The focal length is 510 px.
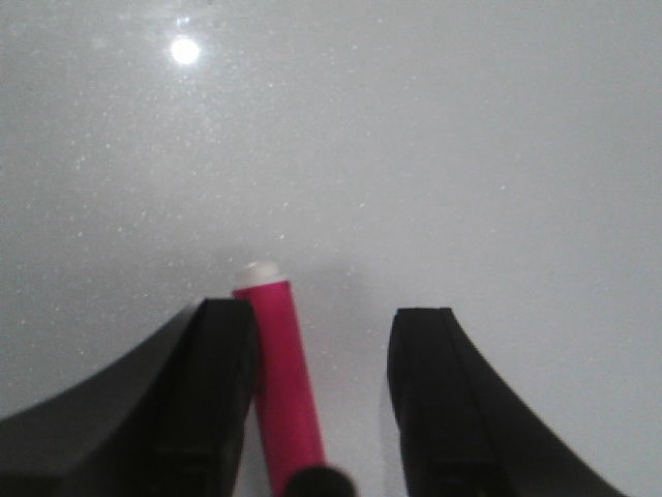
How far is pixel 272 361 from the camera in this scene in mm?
122

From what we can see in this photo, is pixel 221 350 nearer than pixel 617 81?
Yes

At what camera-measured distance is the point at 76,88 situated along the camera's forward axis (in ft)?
0.468

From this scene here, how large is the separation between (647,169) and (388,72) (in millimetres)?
88

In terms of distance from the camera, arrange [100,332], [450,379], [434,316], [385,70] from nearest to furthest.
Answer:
[450,379], [434,316], [100,332], [385,70]

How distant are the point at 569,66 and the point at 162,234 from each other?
0.136m

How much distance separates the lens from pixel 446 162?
154 mm

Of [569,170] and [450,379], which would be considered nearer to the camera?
[450,379]

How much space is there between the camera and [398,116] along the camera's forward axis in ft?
0.507

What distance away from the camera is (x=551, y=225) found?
0.513 feet

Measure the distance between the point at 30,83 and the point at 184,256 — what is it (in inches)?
2.52

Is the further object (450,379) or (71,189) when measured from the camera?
(71,189)

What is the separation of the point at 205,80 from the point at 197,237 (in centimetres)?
4.6

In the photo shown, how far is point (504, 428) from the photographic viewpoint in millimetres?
77

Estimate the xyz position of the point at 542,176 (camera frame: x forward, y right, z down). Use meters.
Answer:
(0.158, 0.065, -0.015)

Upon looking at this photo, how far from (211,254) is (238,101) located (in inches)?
1.77

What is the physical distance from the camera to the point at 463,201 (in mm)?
154

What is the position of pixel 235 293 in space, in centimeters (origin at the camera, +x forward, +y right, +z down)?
(12.4, -2.4, 1.7)

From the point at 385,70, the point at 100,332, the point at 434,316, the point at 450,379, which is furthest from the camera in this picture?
the point at 385,70

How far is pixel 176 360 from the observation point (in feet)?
0.299

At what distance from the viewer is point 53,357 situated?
0.434ft

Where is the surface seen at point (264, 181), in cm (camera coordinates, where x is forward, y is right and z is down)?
(14.6, -1.9, -1.3)

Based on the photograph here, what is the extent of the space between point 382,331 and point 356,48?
8.5 cm
